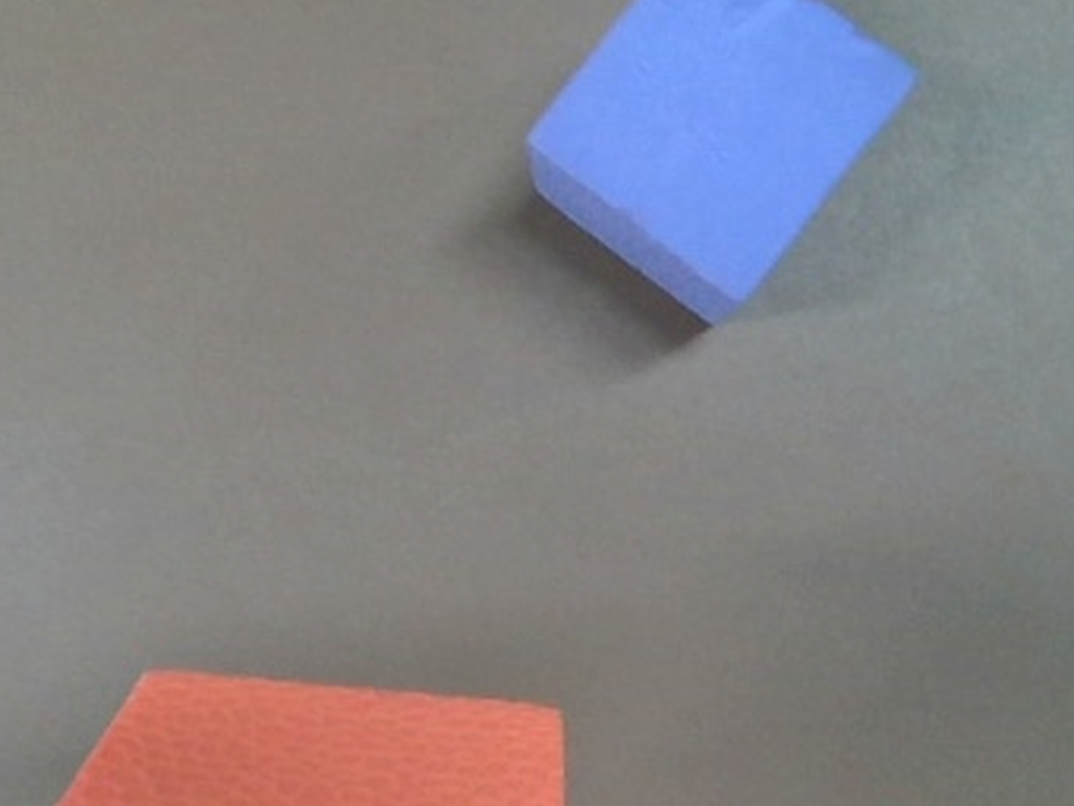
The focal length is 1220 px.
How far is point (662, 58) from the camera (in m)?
0.257
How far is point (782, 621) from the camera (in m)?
0.319
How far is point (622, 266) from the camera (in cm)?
31.8
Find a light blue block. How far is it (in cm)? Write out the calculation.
Pixel: (707, 127)
Edge pixels: (604, 36), (820, 205)
Apparent span = √((820 - 604)² + (205 - 36)²) = 274 px
True span ≈ 5.8 cm
Depth = focal length · true span / apparent span = 1220 · 5.8 / 274 = 25.8 cm
